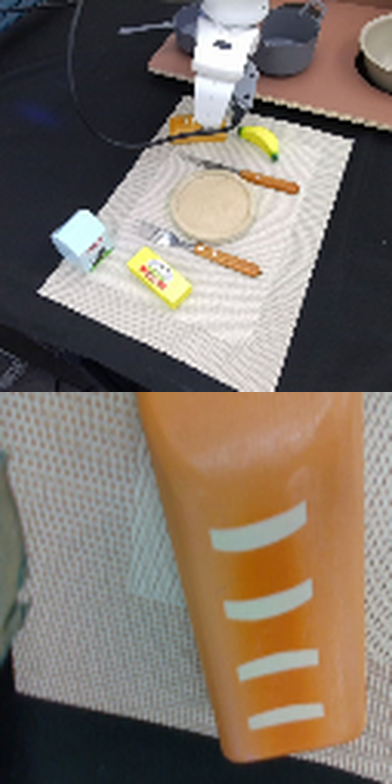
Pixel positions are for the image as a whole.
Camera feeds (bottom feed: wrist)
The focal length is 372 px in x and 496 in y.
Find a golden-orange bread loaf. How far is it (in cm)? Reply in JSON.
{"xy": [262, 577], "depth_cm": 9.1}
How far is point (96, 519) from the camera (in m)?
0.113
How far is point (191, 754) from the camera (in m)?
0.149
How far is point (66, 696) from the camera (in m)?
0.140
